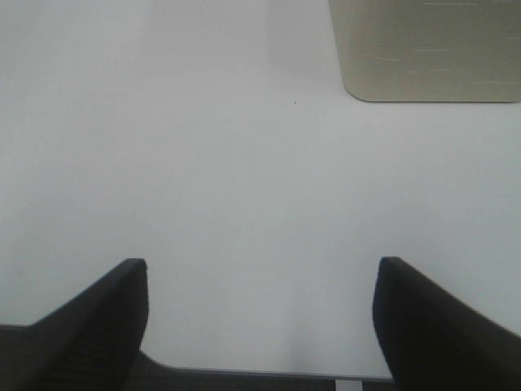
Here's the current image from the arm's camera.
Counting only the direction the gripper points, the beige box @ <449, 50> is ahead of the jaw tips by 30cm.
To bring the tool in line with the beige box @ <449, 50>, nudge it right.
